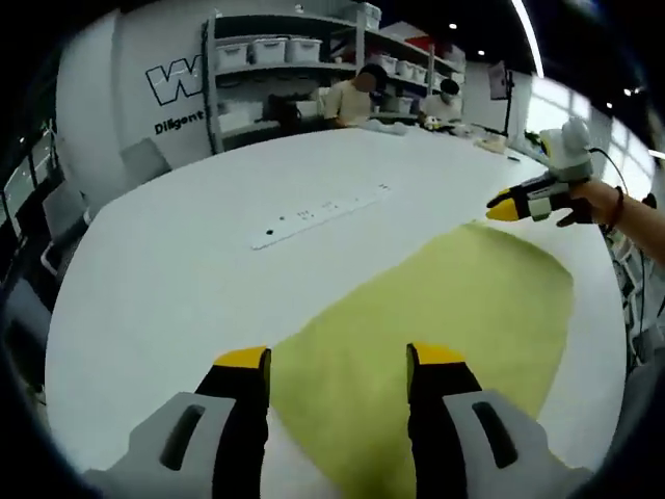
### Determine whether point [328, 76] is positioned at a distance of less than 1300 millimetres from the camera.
No.

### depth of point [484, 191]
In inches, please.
Approximately 16.5 inches.

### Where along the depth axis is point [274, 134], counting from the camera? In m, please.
Approximately 1.919 metres.

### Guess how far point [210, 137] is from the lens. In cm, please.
Approximately 180.0 centimetres.

